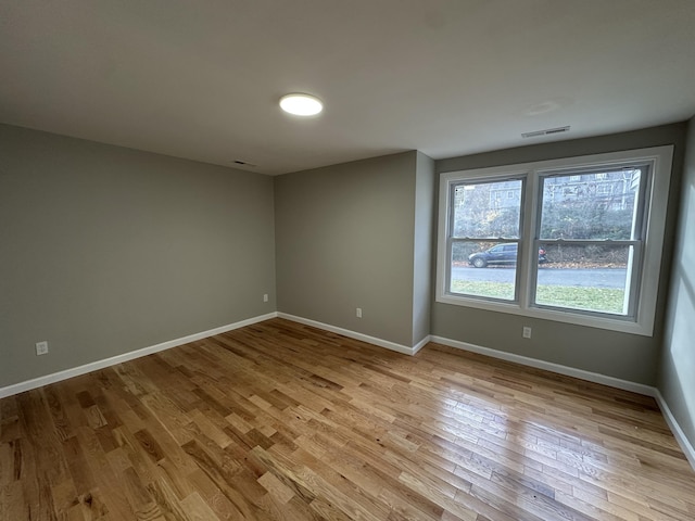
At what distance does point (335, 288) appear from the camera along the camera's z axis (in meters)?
3.96

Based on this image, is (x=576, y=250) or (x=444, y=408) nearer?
(x=444, y=408)

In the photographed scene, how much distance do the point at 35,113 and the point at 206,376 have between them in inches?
102

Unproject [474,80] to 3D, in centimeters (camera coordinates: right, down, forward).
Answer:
(75, -106, 166)

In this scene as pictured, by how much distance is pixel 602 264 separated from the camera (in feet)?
8.84

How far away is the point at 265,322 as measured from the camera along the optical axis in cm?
446

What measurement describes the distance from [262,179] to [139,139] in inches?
70.4

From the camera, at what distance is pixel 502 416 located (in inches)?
87.5

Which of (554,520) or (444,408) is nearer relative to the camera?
(554,520)

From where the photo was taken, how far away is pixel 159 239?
333 cm

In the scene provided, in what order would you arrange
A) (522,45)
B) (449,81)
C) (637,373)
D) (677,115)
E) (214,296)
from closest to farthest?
1. (522,45)
2. (449,81)
3. (677,115)
4. (637,373)
5. (214,296)

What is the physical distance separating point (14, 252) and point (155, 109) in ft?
6.11

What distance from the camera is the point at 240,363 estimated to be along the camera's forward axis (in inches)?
122

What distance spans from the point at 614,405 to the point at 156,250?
15.7ft

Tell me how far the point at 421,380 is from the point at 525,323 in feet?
4.34

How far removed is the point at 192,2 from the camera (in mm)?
1112

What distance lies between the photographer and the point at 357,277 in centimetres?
371

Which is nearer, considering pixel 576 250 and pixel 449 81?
pixel 449 81

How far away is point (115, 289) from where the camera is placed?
3.03 metres

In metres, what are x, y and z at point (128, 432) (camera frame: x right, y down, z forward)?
(-1.58, 1.24, 2.02)

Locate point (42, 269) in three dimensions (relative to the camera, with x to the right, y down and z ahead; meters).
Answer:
(-2.81, 0.09, 2.59)

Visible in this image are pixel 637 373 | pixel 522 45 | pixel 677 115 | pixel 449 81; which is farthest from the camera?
pixel 637 373

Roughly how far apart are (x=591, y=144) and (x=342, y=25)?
269 centimetres
